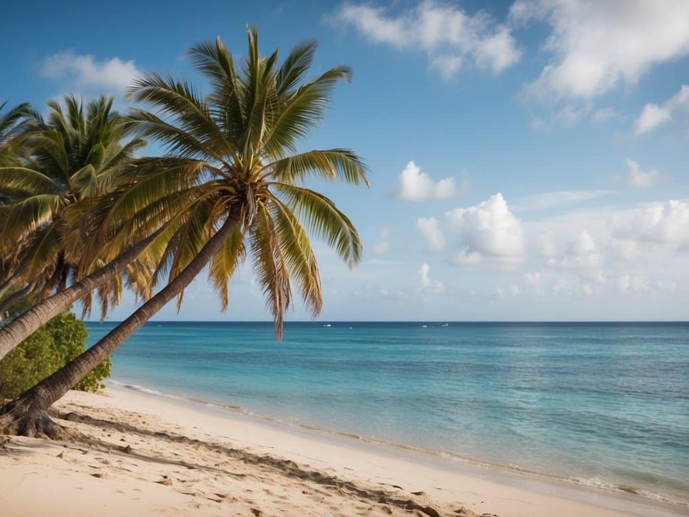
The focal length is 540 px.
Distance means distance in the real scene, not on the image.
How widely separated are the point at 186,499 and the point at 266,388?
19.1 m

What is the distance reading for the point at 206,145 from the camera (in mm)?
9997

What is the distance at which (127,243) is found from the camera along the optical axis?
10.8m

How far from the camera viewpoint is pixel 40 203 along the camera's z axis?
40.6 feet

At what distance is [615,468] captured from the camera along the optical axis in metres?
11.5

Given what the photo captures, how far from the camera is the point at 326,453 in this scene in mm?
11252

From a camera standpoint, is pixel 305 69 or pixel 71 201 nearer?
pixel 305 69

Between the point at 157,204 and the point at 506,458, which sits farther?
the point at 506,458

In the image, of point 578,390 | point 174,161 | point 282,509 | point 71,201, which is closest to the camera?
point 282,509

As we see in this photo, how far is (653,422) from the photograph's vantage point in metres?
16.8

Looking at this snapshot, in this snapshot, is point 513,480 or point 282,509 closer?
point 282,509

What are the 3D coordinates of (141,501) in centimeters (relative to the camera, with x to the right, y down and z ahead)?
(-195, 233, 505)

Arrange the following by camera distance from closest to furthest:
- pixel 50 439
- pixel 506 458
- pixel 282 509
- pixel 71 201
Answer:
pixel 282 509
pixel 50 439
pixel 506 458
pixel 71 201

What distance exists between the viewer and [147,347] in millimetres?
60664

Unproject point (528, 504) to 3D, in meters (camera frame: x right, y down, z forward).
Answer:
(2.81, 3.77, 8.33)

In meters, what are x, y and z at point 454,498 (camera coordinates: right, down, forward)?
(1.65, 3.61, 8.13)

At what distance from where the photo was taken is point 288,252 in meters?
10.7

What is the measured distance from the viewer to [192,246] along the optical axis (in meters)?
10.8

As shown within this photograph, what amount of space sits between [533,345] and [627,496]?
57.6m

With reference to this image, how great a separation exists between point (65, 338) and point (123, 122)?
9.32 m

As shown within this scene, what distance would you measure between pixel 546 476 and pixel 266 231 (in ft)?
23.9

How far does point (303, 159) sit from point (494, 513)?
6554mm

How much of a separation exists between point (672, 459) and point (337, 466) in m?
7.91
